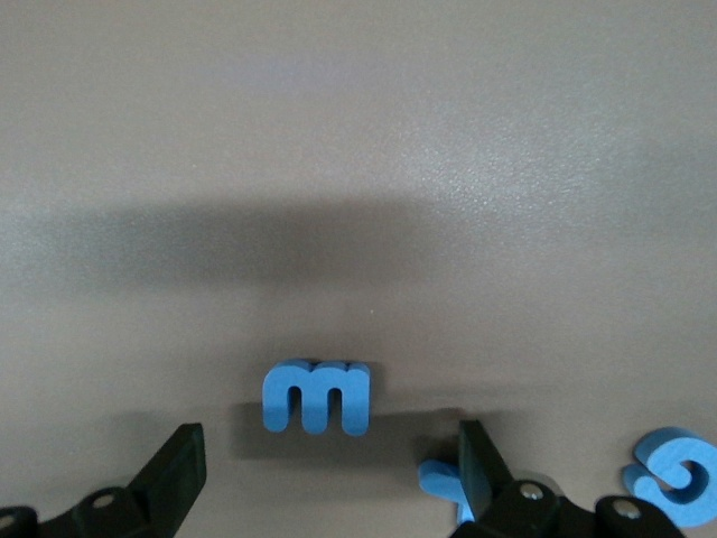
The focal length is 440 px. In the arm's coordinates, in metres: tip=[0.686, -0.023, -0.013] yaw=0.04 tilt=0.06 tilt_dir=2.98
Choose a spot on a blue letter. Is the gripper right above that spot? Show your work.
Blue letter: at (312, 380)
Spot straight below the gripper: (332, 428)
Offset right in the picture ≈ -0.005 m
Offset up in the picture ≈ 0.025 m
Picture right, in the arm's axes = (cos(yaw), sin(yaw)) = (cos(0.04), sin(0.04)) = (0.999, 0.040)
Picture up, in the arm's axes = (-sin(yaw), cos(yaw)) = (-0.040, 0.999)
Move = offset right × picture right + offset up × picture up = -0.005 × (0.999, 0.040) + 0.025 × (-0.040, 0.999) = (-0.006, 0.025) m
New position = tip + move = (0.686, -0.023) + (-0.006, 0.025) = (0.680, 0.002) m
Distance to move = √((-0.006)² + 0.025²) = 0.026 m
Lined up (within 0.02 m)? 0.026 ≥ 0.02, so no
